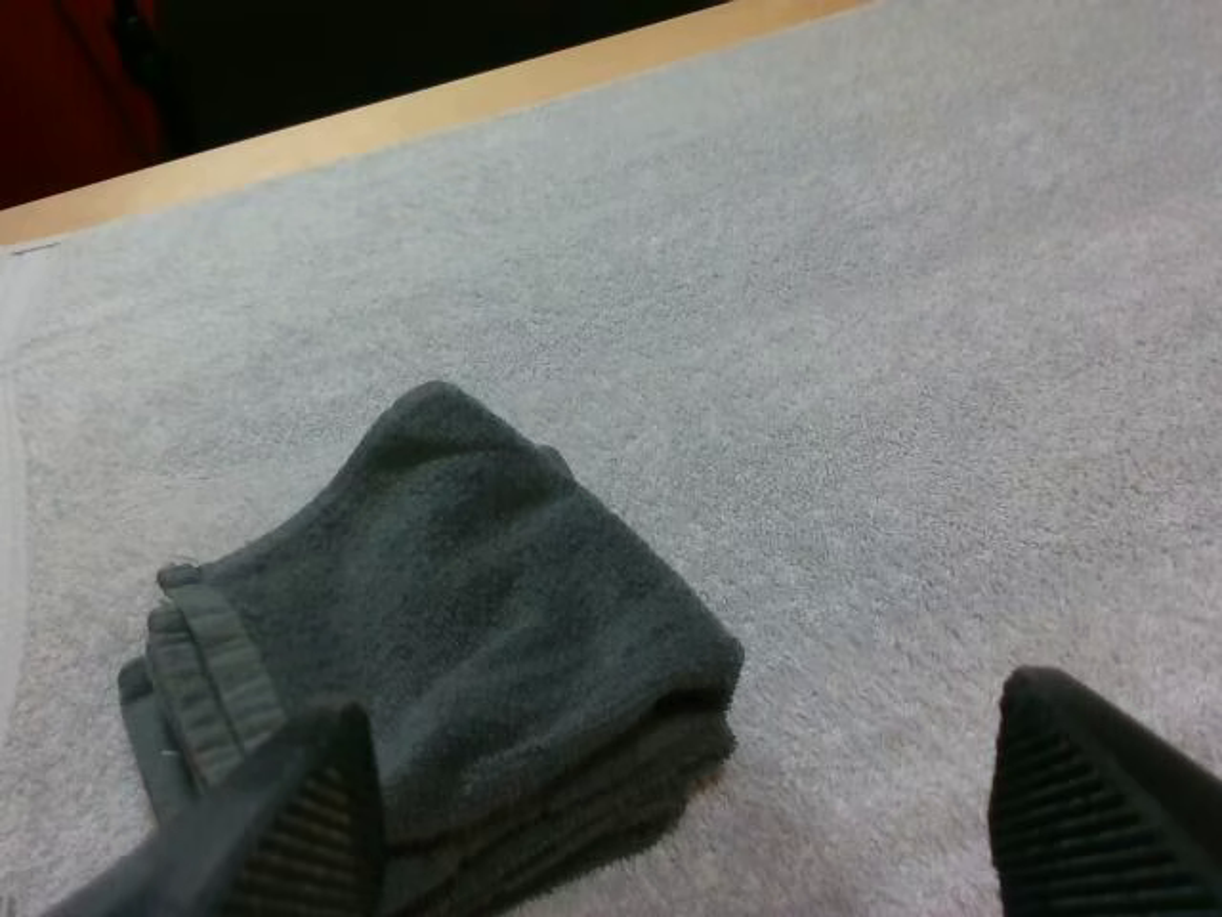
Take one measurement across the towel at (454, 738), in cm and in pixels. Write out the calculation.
Actual size ≈ 14.2 cm
Edge pixels: (295, 517), (556, 879)
Size in pixels = √((556 − 295)² + (879 − 517)²) = 446 px
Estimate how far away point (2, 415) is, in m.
0.525
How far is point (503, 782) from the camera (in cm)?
28.3
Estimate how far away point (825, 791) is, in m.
0.342
